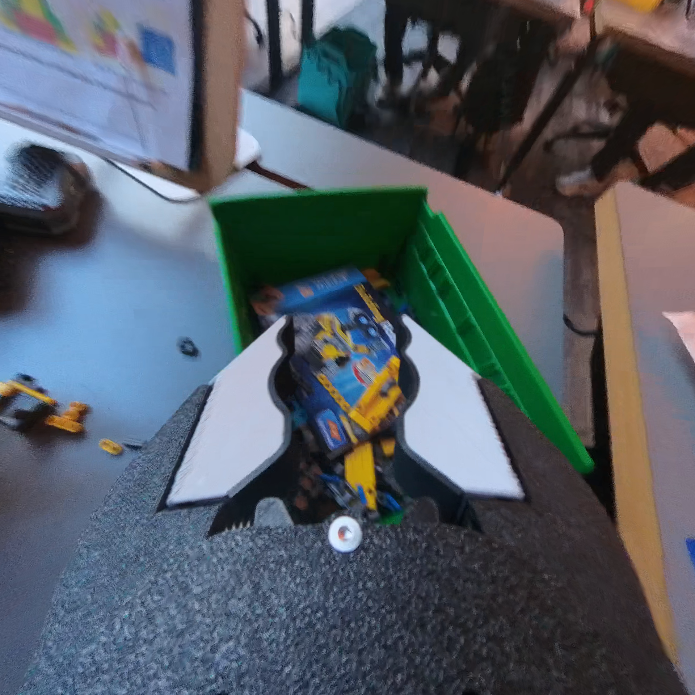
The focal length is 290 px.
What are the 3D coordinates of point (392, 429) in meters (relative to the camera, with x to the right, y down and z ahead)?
(0.041, 0.075, 0.268)

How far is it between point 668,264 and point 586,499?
459 mm

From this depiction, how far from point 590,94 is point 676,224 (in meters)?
3.297

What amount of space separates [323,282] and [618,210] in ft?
1.315

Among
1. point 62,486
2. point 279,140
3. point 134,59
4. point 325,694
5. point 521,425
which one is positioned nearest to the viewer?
point 325,694

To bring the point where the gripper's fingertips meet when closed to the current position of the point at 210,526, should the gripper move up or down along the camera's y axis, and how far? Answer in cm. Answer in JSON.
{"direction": "down", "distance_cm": 4.9}

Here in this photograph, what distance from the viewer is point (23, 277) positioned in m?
0.291

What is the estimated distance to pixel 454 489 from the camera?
63 mm

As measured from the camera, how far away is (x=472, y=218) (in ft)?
1.487

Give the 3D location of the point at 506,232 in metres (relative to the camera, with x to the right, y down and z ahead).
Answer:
(0.246, -0.178, 0.452)

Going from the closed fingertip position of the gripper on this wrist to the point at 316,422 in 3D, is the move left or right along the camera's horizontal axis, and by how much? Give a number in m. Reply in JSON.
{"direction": "left", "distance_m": 0.026}

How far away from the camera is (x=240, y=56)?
9.62 inches

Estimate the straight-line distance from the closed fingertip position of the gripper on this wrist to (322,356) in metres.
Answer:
0.128

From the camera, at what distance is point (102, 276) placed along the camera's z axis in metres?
0.306

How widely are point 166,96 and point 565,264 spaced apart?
177.8 cm

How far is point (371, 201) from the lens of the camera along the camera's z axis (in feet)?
0.950

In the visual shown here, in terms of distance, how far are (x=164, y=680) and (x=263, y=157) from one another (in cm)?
51.8

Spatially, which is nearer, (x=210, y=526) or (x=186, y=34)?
(x=210, y=526)

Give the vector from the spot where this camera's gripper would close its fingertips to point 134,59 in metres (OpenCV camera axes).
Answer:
(-0.185, -0.236, 0.100)

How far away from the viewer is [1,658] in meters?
0.182

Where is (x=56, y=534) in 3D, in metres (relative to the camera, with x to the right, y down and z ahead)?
(-0.212, 0.136, 0.212)

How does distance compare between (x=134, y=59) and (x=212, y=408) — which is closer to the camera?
(x=212, y=408)

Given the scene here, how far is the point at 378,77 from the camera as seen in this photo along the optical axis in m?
1.874

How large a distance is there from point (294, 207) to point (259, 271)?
0.265 ft

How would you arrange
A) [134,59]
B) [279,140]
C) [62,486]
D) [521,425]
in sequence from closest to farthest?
[521,425]
[62,486]
[134,59]
[279,140]

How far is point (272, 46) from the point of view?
159.4 centimetres

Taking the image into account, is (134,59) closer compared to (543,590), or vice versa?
(543,590)
